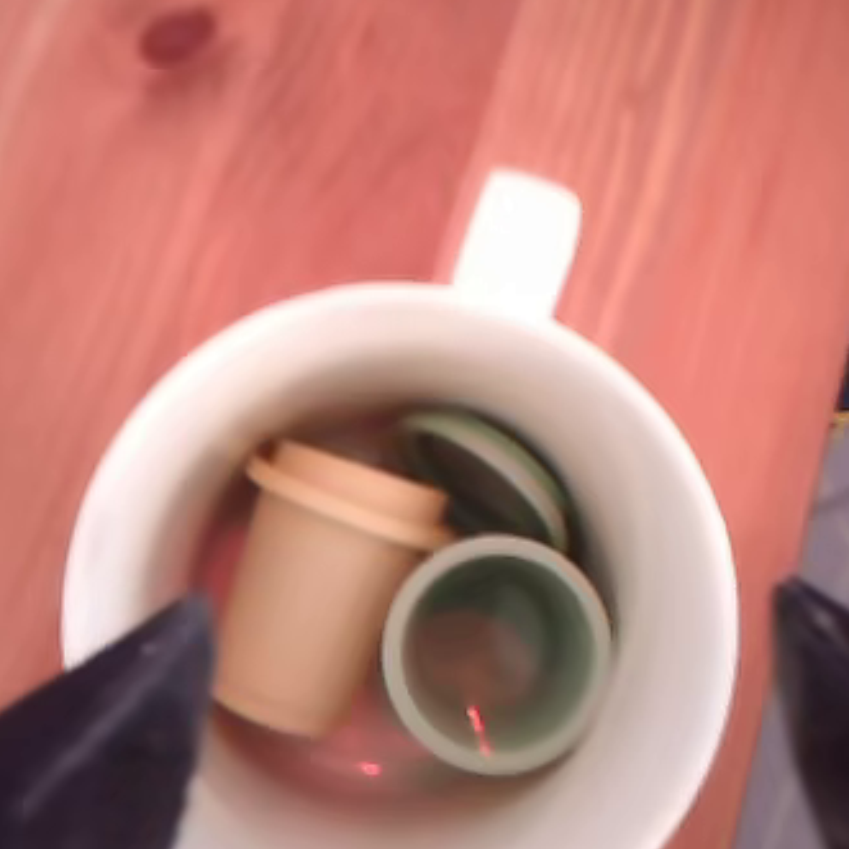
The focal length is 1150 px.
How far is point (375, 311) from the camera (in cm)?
15.0
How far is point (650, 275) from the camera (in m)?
0.237
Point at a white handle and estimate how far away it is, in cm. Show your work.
Position in the image: (521, 234)
Endpoints: (467, 226), (571, 261)
Size in the image = √((571 − 467)² + (261 − 226)²) = 110 px
Actual size ≈ 1.6 cm
Distance from the camera = focal length × actual size ÷ size in the image = 1150 × 1.6 ÷ 110 = 16.7 cm
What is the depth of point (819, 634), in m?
0.112
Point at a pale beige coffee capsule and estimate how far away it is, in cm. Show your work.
Position in the image: (339, 534)
Endpoints: (276, 730), (360, 466)
Size in the image = √((360 − 276)² + (730 − 466)²) = 277 px
Actual size ≈ 4.4 cm
Distance from the camera = focal length × actual size ÷ size in the image = 1150 × 4.4 ÷ 277 = 18.3 cm
